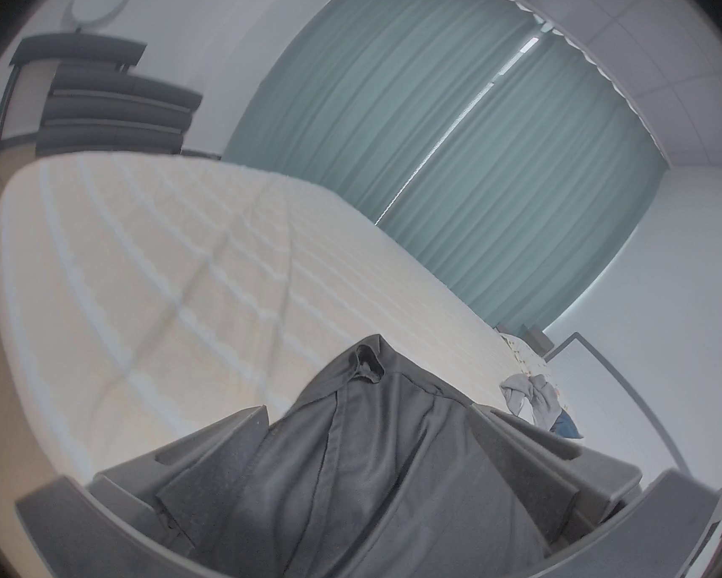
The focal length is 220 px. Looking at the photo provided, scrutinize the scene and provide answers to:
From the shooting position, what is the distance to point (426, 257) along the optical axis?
1625 millimetres

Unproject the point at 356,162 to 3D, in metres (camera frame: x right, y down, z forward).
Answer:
(-0.034, -0.956, 1.532)

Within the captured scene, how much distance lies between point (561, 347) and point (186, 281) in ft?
6.57

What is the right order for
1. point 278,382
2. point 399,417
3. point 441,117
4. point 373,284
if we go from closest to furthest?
point 278,382
point 399,417
point 373,284
point 441,117

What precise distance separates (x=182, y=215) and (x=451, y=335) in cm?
71.7

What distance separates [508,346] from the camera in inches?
48.90

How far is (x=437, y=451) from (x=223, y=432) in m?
0.28

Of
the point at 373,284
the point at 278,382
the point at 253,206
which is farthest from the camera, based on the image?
the point at 373,284

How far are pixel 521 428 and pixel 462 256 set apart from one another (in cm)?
168.0

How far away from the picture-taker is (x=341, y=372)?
0.25 m

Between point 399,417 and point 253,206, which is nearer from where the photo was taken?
point 399,417

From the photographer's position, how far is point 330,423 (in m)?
0.19

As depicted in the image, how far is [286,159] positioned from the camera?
1.65 metres

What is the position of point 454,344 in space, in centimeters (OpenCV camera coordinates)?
(27.5, 16.2, 59.8)

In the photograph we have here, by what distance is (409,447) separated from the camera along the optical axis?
0.21 m

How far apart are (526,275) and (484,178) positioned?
804mm

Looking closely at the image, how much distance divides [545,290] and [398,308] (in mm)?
1681

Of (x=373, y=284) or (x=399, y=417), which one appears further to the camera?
(x=373, y=284)

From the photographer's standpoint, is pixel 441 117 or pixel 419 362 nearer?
pixel 419 362

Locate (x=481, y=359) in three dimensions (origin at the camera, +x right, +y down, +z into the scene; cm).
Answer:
(40.7, 23.6, 65.8)

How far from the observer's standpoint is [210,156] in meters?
1.67

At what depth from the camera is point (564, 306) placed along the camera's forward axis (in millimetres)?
1435

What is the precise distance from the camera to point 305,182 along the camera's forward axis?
107.7 centimetres
